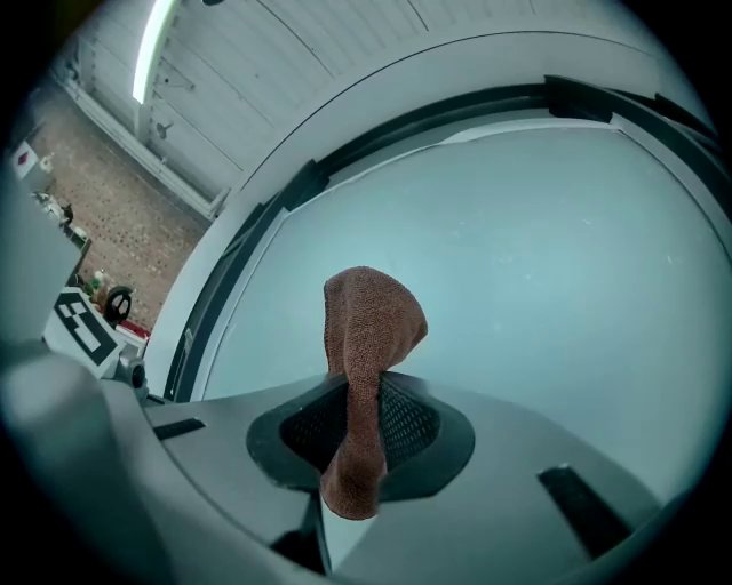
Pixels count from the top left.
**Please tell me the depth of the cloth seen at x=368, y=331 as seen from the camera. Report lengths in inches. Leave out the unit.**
3.8

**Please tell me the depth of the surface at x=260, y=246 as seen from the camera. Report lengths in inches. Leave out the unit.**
31.7

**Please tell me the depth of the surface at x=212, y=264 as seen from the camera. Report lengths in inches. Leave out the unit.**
48.0

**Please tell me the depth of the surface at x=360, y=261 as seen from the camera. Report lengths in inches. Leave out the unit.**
14.5

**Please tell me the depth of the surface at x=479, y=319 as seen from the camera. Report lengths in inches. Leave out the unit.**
7.7

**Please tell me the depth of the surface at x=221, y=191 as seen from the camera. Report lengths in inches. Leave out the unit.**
63.7

